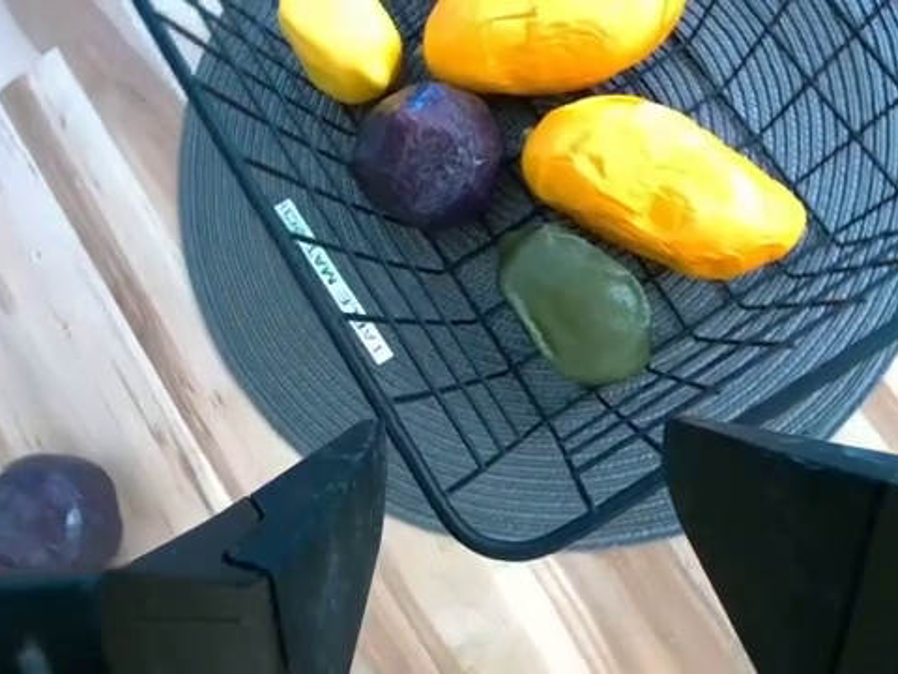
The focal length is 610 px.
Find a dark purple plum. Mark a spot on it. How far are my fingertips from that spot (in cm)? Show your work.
Where the fingertips would meet: pixel (530, 442), depth ≈ 10.9 cm
Dark purple plum: pixel (427, 150), depth ≈ 24.8 cm
Ahead = object depth − fingertip depth = 24.8 − 10.9 = 13.9 cm
Right of the fingertips ≈ -2.9 cm
Down from the fingertips ≈ -9.6 cm
Straight-line distance = √(ahead² + right² + down²) = √(13.9² + (-2.9)² + (-9.6)²) = 17.1 cm
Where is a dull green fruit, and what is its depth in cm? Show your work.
Position in the image: (577, 304)
Opposite edges: (523, 230), (635, 375)
Size in the image = √((635 − 523)² + (375 − 230)²) = 183 px
Real size ≈ 7.6 cm
Depth = focal length × real size / size in the image = 610 × 7.6 / 183 = 25.3 cm
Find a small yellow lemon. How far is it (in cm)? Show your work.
Position in the image: (343, 43)
Opposite edges: (296, 52), (401, 52)
Size in the image = 401 − 296 = 105 px
Real size ≈ 4.8 cm
Depth = focal length × real size / size in the image = 610 × 4.8 / 105 = 27.9 cm
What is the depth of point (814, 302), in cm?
27.1
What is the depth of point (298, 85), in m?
0.316
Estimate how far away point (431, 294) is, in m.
0.297
